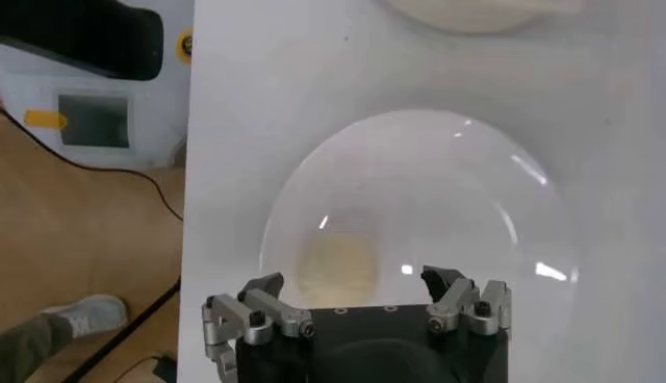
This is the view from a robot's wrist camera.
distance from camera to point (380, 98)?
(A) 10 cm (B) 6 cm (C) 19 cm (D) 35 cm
(D) 35 cm
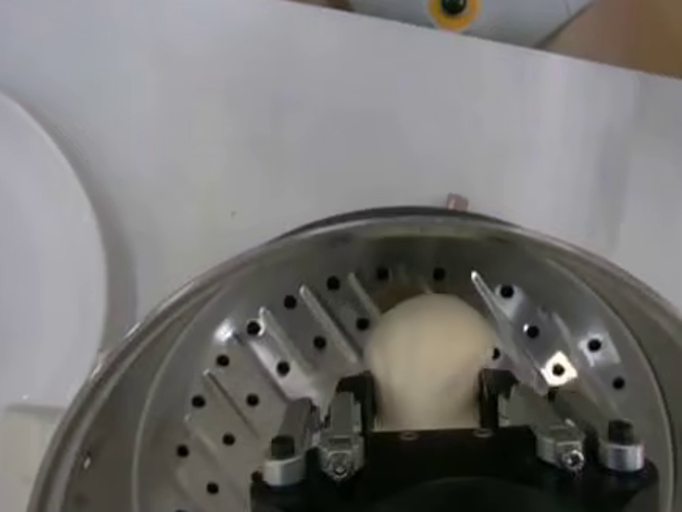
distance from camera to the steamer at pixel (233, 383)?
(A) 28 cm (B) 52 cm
(A) 28 cm
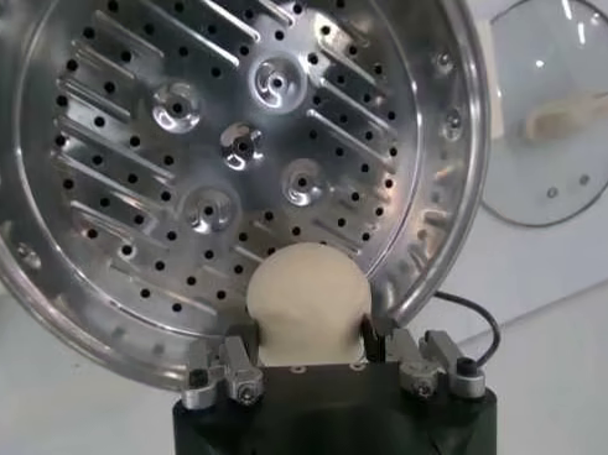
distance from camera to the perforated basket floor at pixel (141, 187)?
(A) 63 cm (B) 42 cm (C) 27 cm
(C) 27 cm
